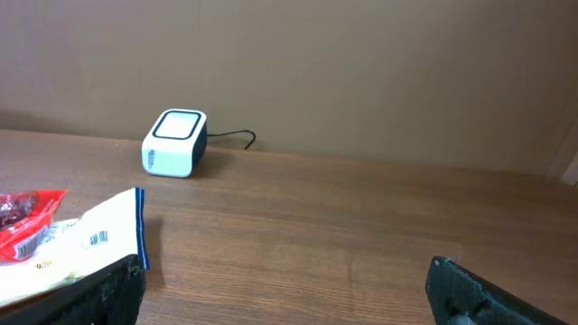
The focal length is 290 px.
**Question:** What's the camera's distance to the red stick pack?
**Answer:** 31.4cm

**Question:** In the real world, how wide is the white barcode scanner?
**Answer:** 10.6cm

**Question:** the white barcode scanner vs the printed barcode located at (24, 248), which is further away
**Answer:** the white barcode scanner

